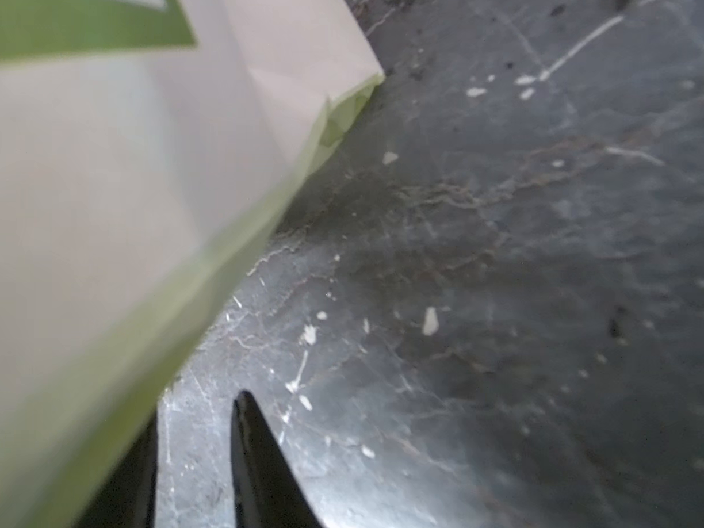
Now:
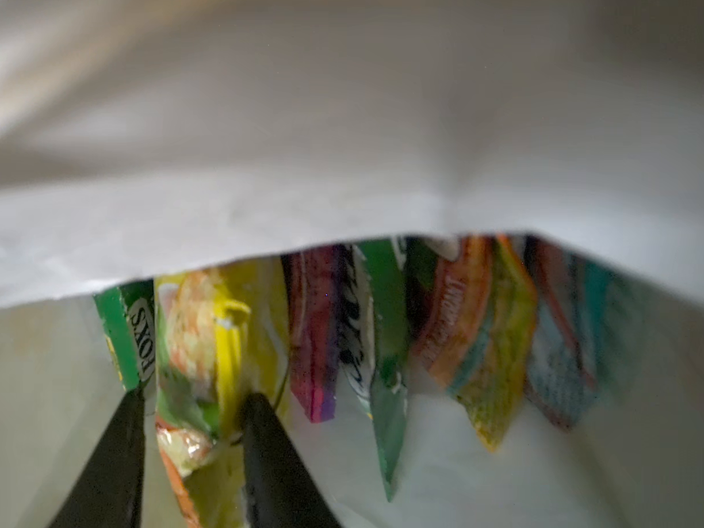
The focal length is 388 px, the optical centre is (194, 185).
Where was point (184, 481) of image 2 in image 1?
moved
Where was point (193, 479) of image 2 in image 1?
moved
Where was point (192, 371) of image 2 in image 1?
moved
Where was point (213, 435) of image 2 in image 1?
moved
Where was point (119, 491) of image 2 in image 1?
on the gripper
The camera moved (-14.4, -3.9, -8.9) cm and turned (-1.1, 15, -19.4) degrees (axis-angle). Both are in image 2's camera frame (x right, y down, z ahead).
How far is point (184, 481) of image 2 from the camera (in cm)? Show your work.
In image 1: it moved, so can't triangulate
Estimated depth ~ 8.8 cm
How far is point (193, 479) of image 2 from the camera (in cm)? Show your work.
In image 1: it moved, so can't triangulate
Estimated depth ~ 8.8 cm
